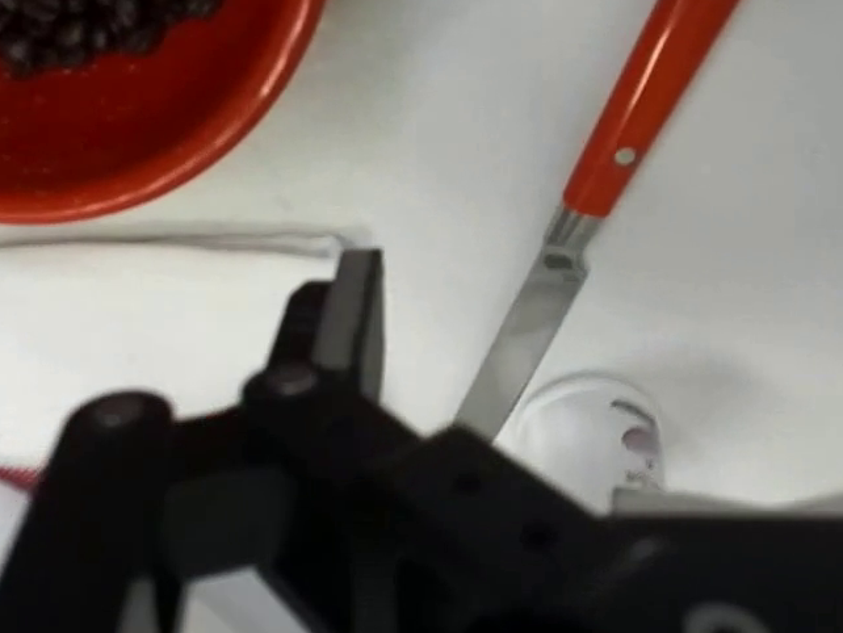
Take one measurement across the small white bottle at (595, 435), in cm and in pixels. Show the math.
True span ≈ 5.0 cm
Endpoints: (530, 393), (661, 478)
Span in pixels = √((661 - 530)² + (478 - 393)²) = 156 px
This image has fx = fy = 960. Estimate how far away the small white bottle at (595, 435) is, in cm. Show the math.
Depth = focal length · true span / span in pixels = 960 · 5.0 / 156 = 30.8 cm
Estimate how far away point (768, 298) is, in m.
0.274
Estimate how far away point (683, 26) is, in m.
0.227
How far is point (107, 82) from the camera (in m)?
0.241
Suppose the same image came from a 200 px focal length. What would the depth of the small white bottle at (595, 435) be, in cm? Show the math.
Depth = focal length · true span / span in pixels = 200 · 5.0 / 156 = 6.4 cm
